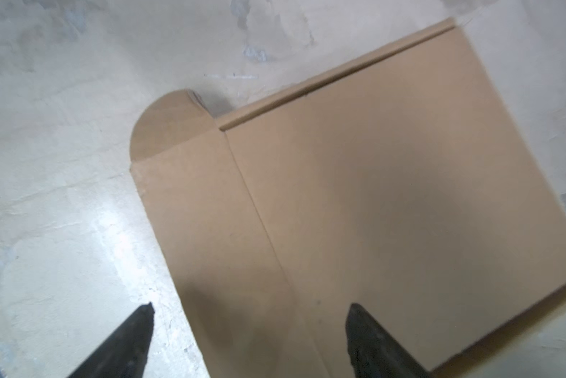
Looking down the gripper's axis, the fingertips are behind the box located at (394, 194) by 4.8 cm.
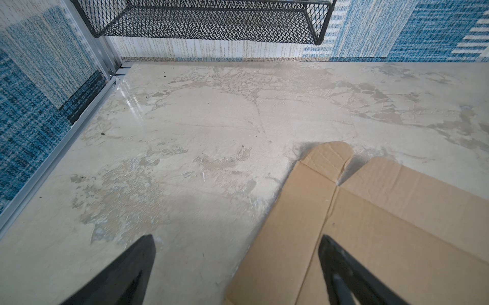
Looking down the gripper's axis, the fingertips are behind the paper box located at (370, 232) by 4.9 cm.
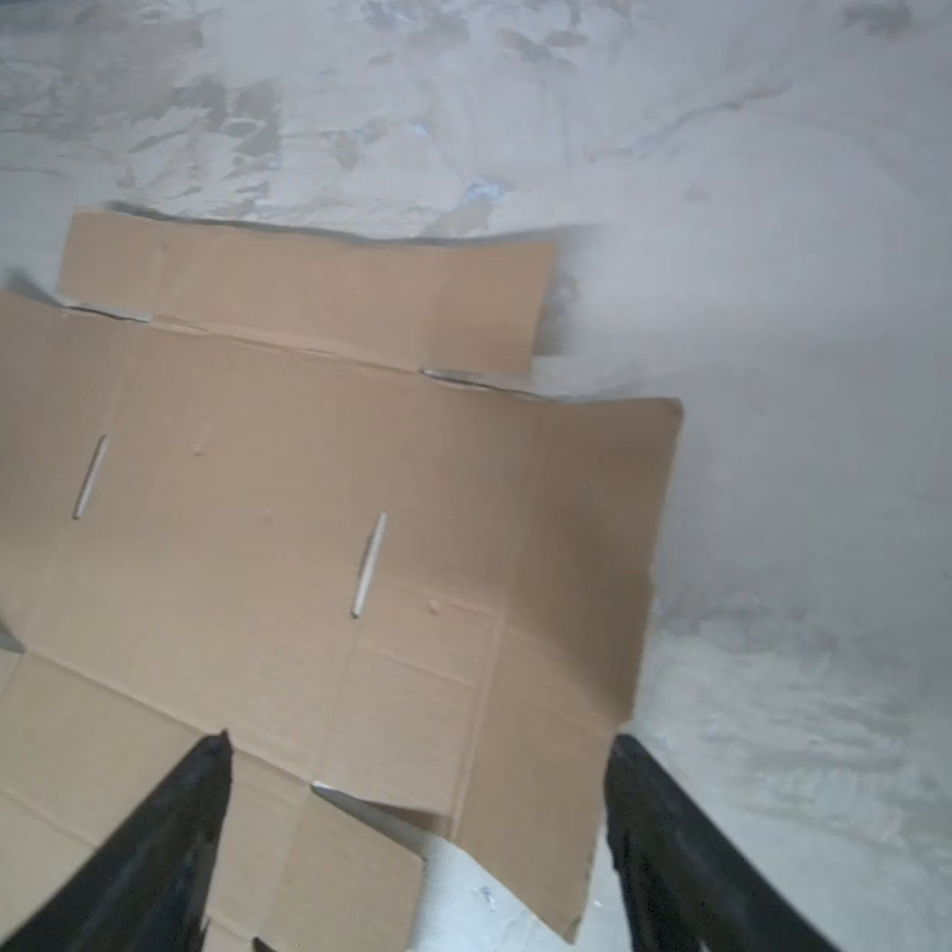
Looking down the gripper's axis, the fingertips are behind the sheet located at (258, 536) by 12.9 cm.
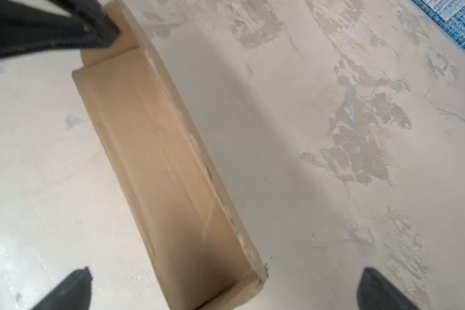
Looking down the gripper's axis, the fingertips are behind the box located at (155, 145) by 8.4 cm.
